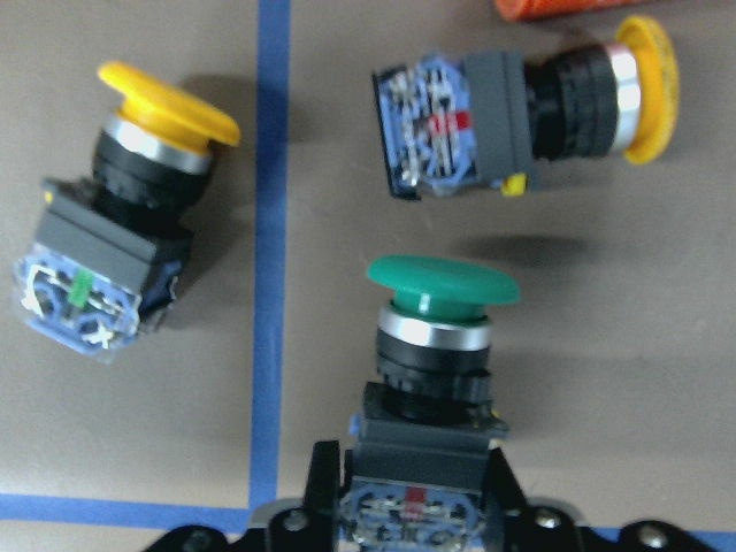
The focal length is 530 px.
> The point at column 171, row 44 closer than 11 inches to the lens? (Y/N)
Y
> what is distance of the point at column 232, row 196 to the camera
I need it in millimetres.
171 millimetres
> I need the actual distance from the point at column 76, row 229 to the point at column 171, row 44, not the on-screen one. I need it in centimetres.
6.5 centimetres
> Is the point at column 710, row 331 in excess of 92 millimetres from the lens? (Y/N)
Y
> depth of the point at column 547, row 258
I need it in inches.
6.9 inches
